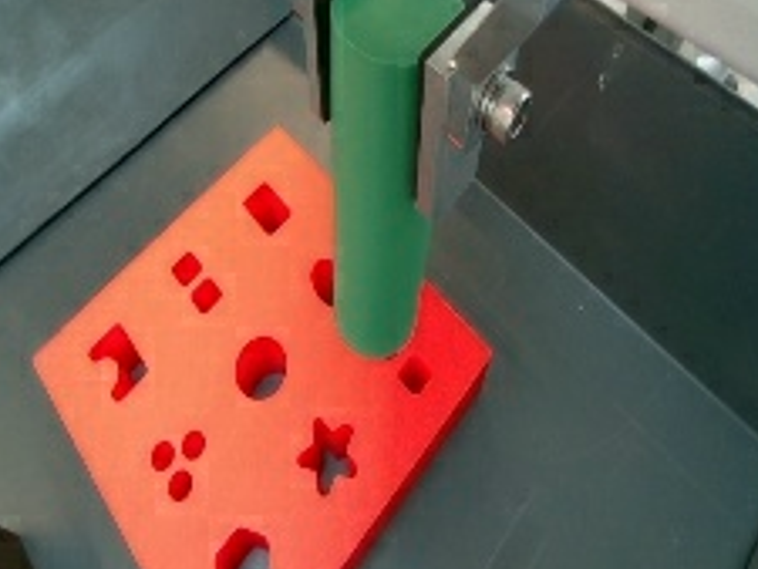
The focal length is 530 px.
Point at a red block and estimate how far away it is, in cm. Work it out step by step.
Position in the image: (166, 385)
Endpoints: (119, 273), (369, 537)
Size in pixels = sqrt((369 - 119)**2 + (537 - 273)**2) = 364 px
True size ~ 22.9 cm
Depth = focal length * true size / size in pixels = 530 * 22.9 / 364 = 33.3 cm
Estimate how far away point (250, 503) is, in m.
0.318
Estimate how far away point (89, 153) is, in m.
0.476
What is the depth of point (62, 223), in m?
0.466
